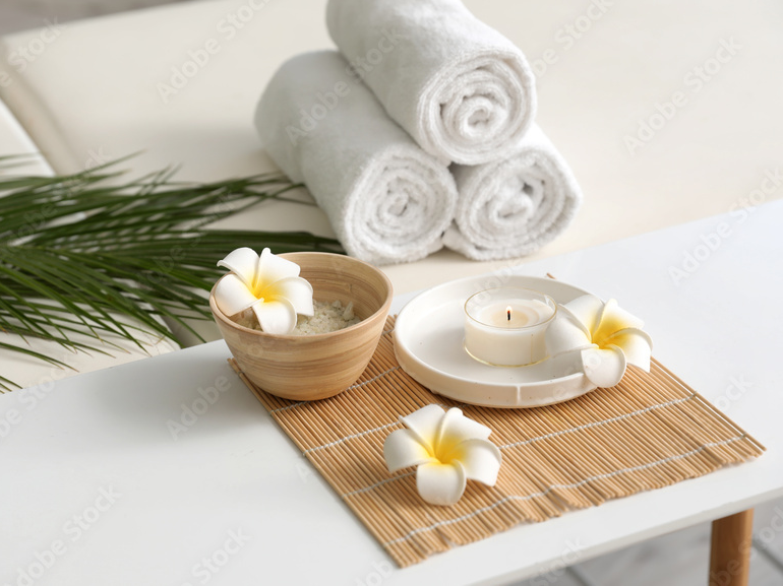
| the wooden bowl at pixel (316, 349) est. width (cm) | 11.3 |
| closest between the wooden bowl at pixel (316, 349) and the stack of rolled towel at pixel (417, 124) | wooden bowl |
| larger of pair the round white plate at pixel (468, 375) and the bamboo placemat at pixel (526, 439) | bamboo placemat |
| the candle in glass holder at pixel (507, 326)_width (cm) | 6.3 |
